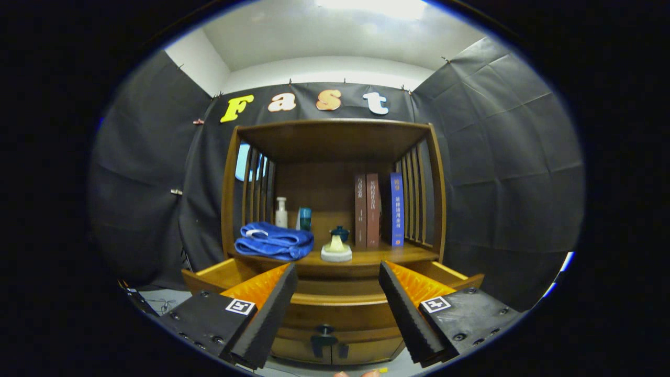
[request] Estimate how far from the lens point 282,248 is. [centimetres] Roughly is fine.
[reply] ~36 cm
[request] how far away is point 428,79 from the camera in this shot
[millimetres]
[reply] ~962 mm
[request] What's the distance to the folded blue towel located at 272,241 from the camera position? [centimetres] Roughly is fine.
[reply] ~38 cm
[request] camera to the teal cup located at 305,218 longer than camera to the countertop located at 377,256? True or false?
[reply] true
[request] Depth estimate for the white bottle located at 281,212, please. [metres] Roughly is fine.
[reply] ~0.58 m
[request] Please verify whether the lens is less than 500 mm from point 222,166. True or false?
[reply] false
